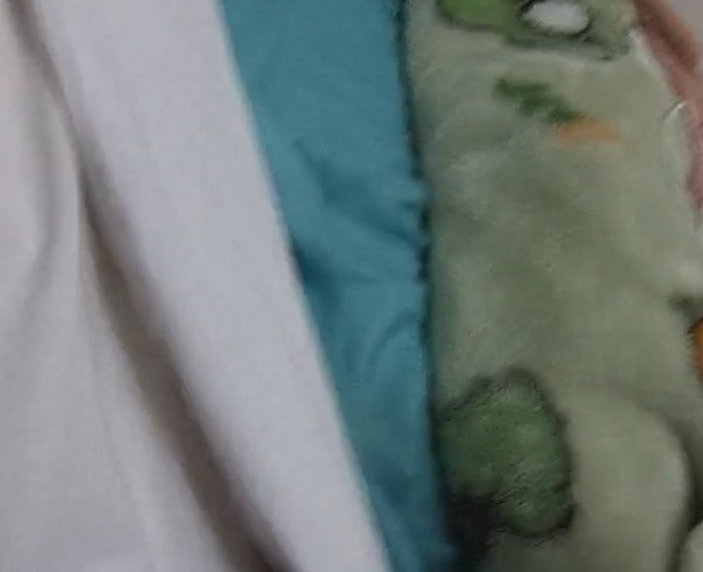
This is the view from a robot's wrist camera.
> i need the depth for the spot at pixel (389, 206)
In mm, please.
340 mm.
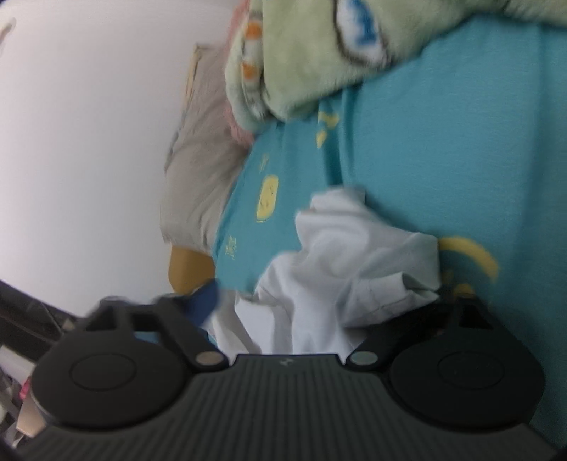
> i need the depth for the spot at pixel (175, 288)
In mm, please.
942 mm.
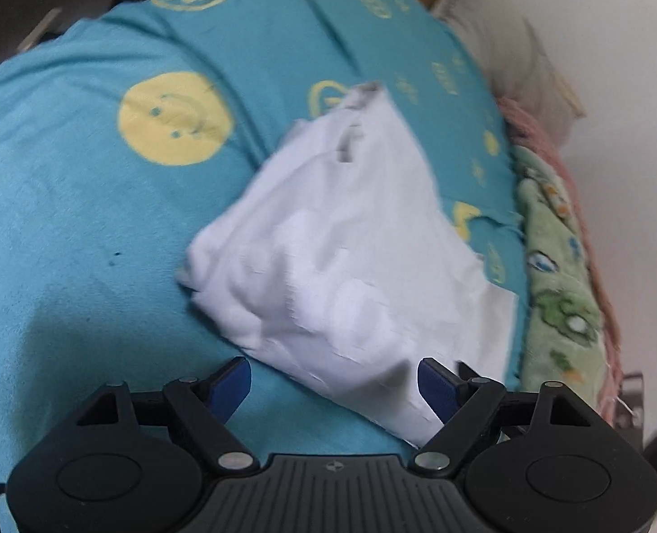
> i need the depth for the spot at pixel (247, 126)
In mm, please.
198 mm.
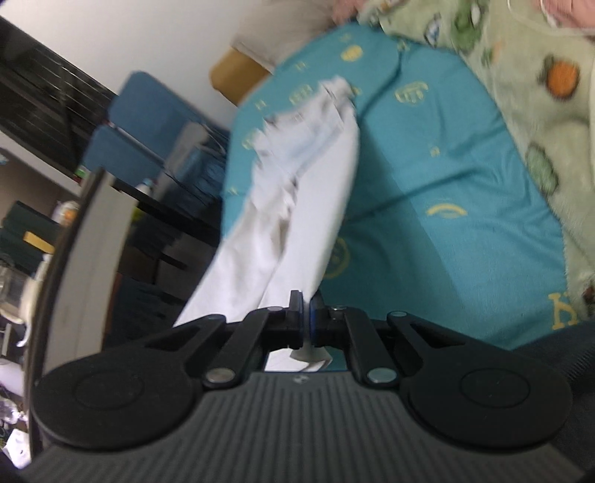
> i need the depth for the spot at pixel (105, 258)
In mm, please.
693 mm.
